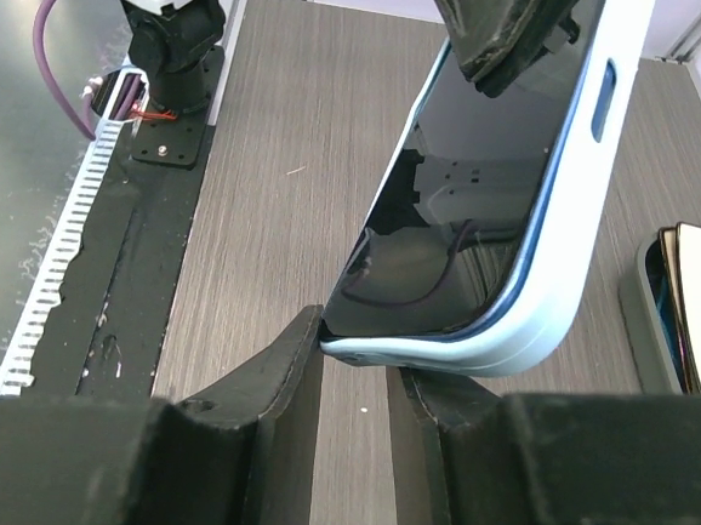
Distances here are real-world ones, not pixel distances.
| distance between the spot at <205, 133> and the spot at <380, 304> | 50 cm |
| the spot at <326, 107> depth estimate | 60 cm |
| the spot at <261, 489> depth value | 6 cm |
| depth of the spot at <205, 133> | 56 cm |
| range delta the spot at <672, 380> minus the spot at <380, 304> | 30 cm |
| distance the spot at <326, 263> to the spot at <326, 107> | 22 cm |
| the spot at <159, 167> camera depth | 53 cm |
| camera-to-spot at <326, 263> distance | 50 cm |
